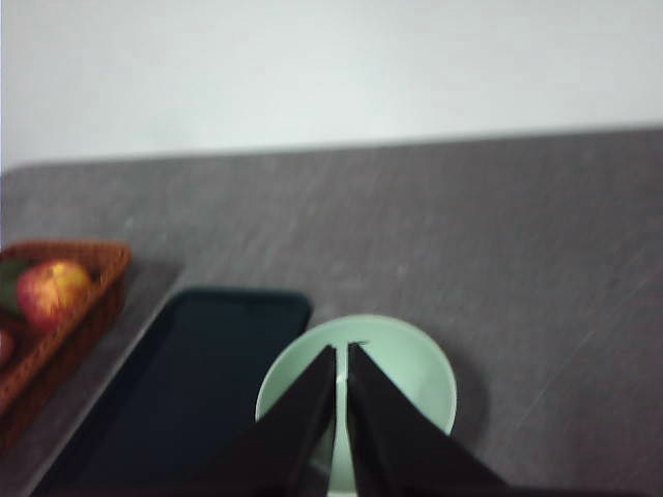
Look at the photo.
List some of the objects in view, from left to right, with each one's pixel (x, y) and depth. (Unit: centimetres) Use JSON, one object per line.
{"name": "brown wicker basket", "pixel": [39, 362], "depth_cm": 39.5}
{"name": "red yellow apple", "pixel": [47, 291], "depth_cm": 44.8}
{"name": "light green bowl", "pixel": [416, 364], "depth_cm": 34.9}

